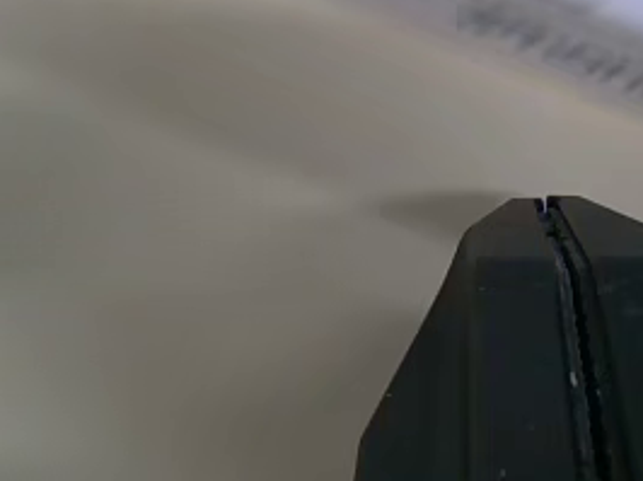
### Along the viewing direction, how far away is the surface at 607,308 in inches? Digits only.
2.8

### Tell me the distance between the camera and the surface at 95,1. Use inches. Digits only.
4.2

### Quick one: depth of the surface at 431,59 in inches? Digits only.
4.1

